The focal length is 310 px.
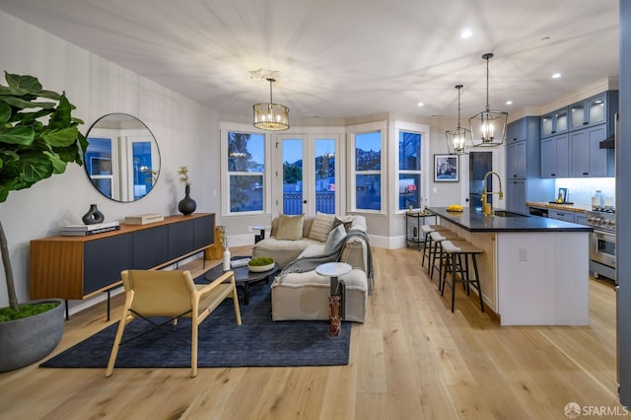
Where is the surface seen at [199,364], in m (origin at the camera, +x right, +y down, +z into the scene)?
(-0.85, 1.13, 2.26)

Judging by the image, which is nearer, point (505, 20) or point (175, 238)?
point (505, 20)

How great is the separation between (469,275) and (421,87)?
9.38 feet

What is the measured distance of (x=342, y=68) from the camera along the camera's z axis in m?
3.98

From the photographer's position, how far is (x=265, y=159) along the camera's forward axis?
6.78 m

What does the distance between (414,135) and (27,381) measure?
681cm

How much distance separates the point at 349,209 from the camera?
6.85 metres

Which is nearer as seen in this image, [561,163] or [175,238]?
[175,238]

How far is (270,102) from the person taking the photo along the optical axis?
17.7 feet

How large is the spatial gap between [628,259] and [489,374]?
113 cm

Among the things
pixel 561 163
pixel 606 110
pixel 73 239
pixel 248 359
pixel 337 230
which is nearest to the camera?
pixel 248 359

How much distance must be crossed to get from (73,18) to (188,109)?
2.56 metres

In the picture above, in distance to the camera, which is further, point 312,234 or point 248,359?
point 312,234

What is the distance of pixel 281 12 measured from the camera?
2721 mm

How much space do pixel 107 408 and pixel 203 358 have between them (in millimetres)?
637

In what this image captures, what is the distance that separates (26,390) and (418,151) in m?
6.81

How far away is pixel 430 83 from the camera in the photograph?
454cm

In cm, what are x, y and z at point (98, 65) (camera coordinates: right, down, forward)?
(-254, -169, 359)

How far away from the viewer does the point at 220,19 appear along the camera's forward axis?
9.25 ft

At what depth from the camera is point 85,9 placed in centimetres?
265

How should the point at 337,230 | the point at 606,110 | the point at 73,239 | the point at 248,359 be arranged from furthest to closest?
the point at 606,110, the point at 337,230, the point at 73,239, the point at 248,359

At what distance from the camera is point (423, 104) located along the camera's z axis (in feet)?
18.7

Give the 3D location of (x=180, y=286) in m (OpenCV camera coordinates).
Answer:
(-0.97, 0.55, 2.21)
